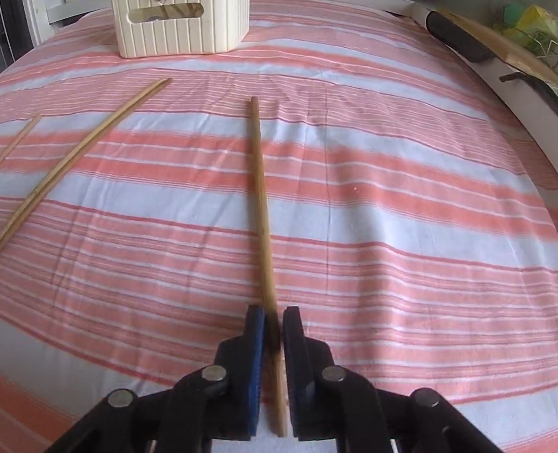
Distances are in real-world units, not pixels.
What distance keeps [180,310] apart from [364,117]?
0.208 m

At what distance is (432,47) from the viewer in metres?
0.438

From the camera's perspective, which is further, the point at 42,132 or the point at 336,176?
the point at 42,132

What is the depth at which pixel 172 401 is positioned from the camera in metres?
0.062

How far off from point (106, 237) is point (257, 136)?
0.398ft

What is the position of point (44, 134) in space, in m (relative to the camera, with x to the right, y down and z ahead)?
(-0.217, -0.088, 0.210)

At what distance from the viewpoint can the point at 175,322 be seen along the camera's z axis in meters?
0.125

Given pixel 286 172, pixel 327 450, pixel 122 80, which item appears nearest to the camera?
pixel 327 450

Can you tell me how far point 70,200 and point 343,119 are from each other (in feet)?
0.701

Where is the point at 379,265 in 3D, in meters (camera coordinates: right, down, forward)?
(0.052, 0.020, 0.150)

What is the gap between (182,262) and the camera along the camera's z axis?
14.5 centimetres

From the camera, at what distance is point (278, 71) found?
0.282 meters

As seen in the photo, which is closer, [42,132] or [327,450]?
[327,450]

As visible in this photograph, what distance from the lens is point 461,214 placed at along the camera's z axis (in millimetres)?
180

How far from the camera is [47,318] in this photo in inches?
4.52

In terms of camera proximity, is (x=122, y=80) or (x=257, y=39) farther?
(x=257, y=39)

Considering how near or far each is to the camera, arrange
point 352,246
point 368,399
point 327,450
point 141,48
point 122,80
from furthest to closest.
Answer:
point 141,48, point 122,80, point 352,246, point 327,450, point 368,399

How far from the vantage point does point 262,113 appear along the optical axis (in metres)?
0.232

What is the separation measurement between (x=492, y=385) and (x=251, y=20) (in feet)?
1.759

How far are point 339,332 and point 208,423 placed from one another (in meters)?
0.080

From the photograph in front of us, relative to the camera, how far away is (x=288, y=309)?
114mm

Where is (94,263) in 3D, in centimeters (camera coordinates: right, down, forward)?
(-9.8, 1.9, 13.9)

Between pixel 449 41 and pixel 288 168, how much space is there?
1.614ft
